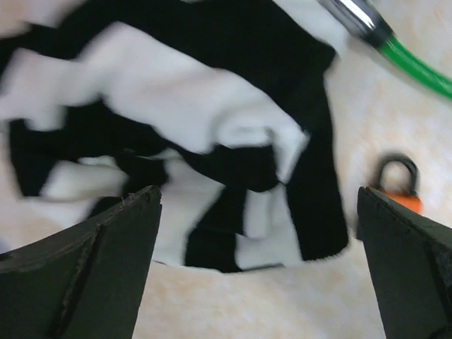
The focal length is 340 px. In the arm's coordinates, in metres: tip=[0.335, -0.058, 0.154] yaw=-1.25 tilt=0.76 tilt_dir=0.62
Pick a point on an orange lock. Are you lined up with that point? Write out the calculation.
Orange lock: pixel (396, 157)
Where the gripper would land if lowered straight down: (298, 157)
Offset right in the picture: about 0.074 m
Offset up in the picture: about -0.002 m
Picture right, in the arm's axes = (cos(yaw), sin(yaw)) = (cos(-1.25), sin(-1.25)) = (0.315, -0.949)
Picture up, in the arm's axes = (-sin(yaw), cos(yaw)) = (0.949, 0.315)
Move = offset right * picture right + offset up * picture up = 0.074 * (0.315, -0.949) + (-0.002) * (0.949, 0.315) = (0.021, -0.071) m
New position = tip + move = (0.335, -0.058) + (0.021, -0.071) = (0.356, -0.129) m
Distance to move = sqrt(0.021^2 + (-0.071)^2) = 0.074 m
Lined up (within 0.02 m)? 0.074 >= 0.02, so no
